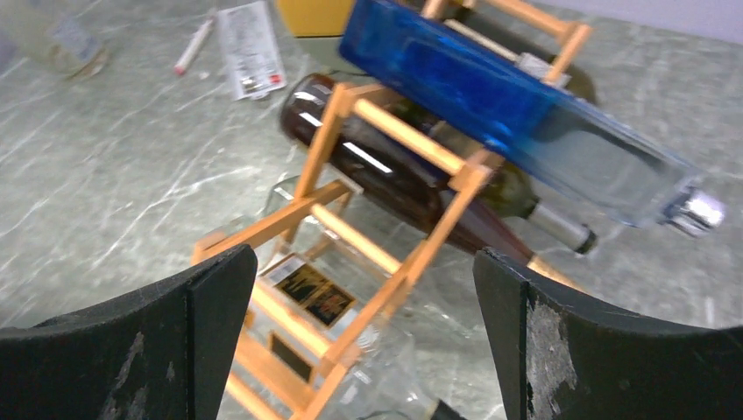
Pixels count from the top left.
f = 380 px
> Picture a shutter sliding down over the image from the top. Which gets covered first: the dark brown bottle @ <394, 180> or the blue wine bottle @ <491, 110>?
The blue wine bottle.
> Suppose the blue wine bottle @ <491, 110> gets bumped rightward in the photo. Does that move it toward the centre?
No.
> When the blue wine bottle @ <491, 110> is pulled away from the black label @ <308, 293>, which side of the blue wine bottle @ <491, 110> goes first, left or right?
Right.
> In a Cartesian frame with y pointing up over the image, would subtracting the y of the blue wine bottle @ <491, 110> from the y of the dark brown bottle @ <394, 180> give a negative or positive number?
Negative.
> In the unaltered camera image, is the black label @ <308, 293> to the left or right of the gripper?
Left.
